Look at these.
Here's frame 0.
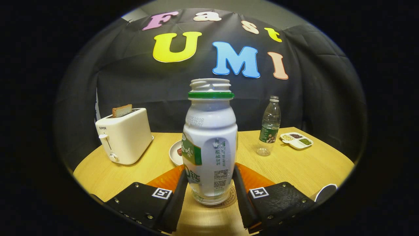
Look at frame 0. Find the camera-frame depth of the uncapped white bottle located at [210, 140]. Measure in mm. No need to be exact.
81 mm.

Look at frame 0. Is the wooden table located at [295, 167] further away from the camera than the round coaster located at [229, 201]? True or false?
True.

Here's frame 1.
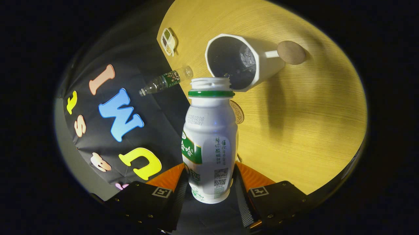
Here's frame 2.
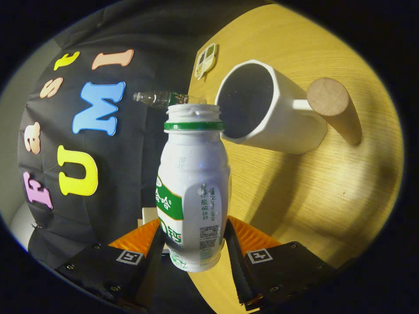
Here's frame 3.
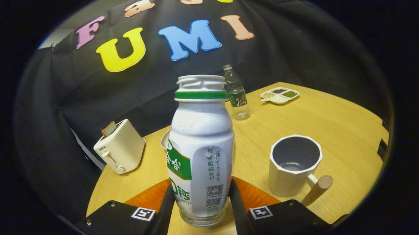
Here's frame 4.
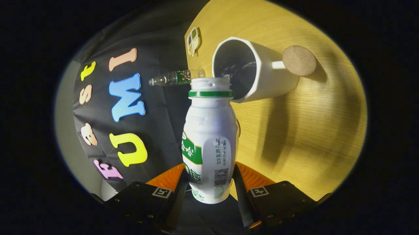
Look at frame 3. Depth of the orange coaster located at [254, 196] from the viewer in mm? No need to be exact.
87 mm.

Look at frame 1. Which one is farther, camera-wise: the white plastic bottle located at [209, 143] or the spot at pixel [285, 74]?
The spot at pixel [285, 74].

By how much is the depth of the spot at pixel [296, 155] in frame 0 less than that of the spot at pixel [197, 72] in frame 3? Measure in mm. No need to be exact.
421 mm.

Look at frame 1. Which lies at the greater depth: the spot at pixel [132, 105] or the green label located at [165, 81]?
The spot at pixel [132, 105].

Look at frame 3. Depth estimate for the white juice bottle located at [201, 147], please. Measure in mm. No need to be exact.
79 mm.

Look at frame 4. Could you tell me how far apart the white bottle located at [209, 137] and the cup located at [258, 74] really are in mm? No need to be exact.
66 mm.

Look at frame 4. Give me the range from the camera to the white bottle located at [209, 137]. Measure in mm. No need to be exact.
82 mm.

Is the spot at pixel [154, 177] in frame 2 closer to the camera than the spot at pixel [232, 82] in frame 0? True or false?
False.

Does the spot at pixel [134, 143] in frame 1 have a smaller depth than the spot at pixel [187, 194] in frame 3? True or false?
False.

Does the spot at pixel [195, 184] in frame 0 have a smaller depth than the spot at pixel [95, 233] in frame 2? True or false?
True.

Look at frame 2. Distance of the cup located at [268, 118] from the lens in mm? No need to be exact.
73 mm.

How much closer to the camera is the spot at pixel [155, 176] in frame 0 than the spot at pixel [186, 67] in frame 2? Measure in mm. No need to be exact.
484 mm.

